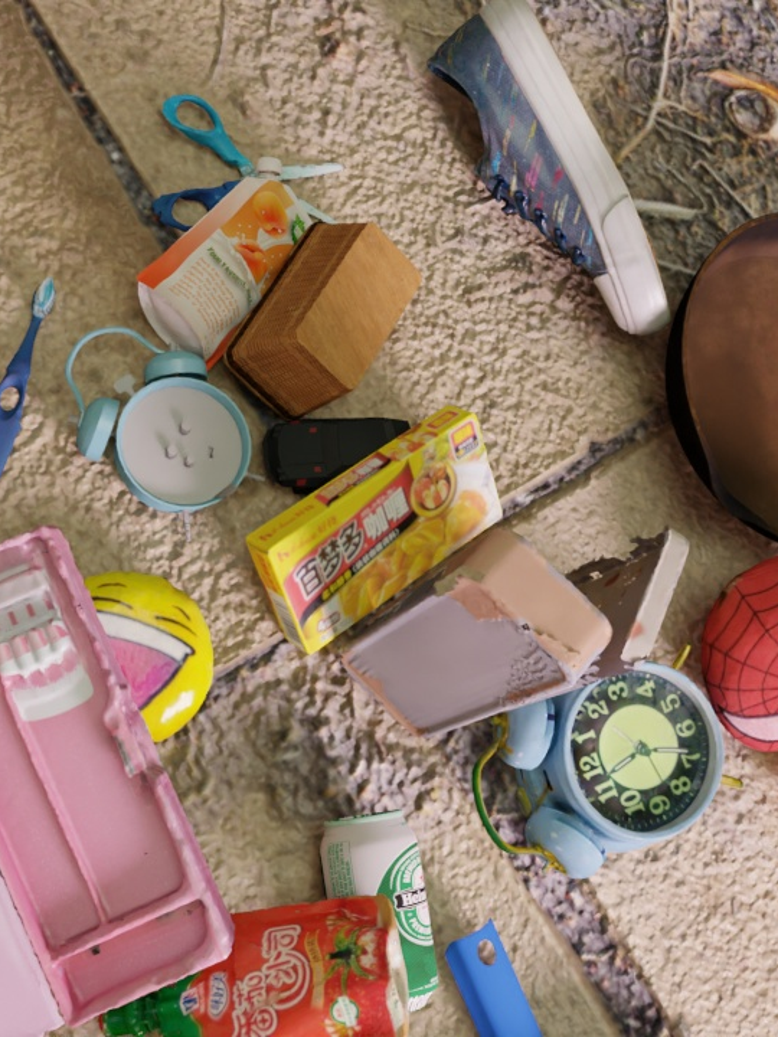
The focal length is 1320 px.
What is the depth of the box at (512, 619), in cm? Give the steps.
Edges: (341, 664), (688, 548)
Actual size ≈ 18.5 cm
Size in pixels = √((688 − 341)² + (664 − 548)²) = 366 px
Distance = focal length × actual size ÷ size in pixels = 1320 × 18.5 ÷ 366 = 66.7 cm
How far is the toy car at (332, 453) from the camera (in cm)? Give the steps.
Edges: (267, 430), (410, 427)
Actual size ≈ 8.3 cm
Size in pixels = √((410 − 267)² + (430 − 427)²) = 143 px
Distance = focal length × actual size ÷ size in pixels = 1320 × 8.3 ÷ 143 = 76.6 cm
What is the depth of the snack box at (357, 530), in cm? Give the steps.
Edges: (268, 601), (488, 455)
Actual size ≈ 14.9 cm
Size in pixels = √((488 − 268)² + (601 − 455)²) = 264 px
Distance = focal length × actual size ÷ size in pixels = 1320 × 14.9 ÷ 264 = 74.5 cm
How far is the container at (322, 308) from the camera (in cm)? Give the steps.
Edges: (385, 232), (266, 406)
Actual size ≈ 12.1 cm
Size in pixels = √((385 − 266)² + (406 − 232)²) = 211 px
Distance = focal length × actual size ÷ size in pixels = 1320 × 12.1 ÷ 211 = 75.7 cm
